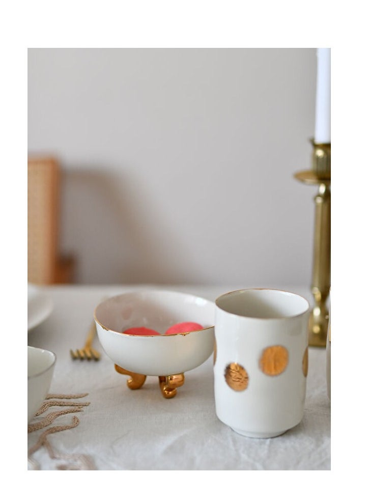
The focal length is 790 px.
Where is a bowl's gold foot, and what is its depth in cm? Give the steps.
Pixel: (133, 378)
Edges: (114, 366), (142, 385)
Span in pixels = √((142 − 114)² + (385 − 366)²) = 34 px
True span ≈ 3.2 cm
Distance from the camera = focal length × true span / span in pixels = 790 × 3.2 / 34 = 74.4 cm
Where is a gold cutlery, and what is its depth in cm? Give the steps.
Pixel: (87, 347)
Edges: (82, 359), (93, 319)
Span in pixels = √((93 − 82)² + (359 − 319)²) = 41 px
True span ≈ 4.4 cm
Distance from the camera = focal length × true span / span in pixels = 790 × 4.4 / 41 = 84.8 cm
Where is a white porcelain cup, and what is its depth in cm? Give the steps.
Pixel: (260, 361)
Edges: (259, 437), (261, 288)
Span in pixels = √((261 − 259)² + (437 − 288)²) = 149 px
True span ≈ 12.6 cm
Distance from the camera = focal length × true span / span in pixels = 790 × 12.6 / 149 = 66.8 cm
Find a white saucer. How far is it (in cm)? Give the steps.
Pixel: (37, 306)
Edges: (36, 326), (38, 286)
Span in pixels = √((38 − 36)² + (326 − 286)²) = 40 px
True span ≈ 4.6 cm
Distance from the camera = focal length × true span / span in pixels = 790 × 4.6 / 40 = 90.8 cm
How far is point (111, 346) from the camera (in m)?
0.723
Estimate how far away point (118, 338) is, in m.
0.714
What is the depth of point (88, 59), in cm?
124.1
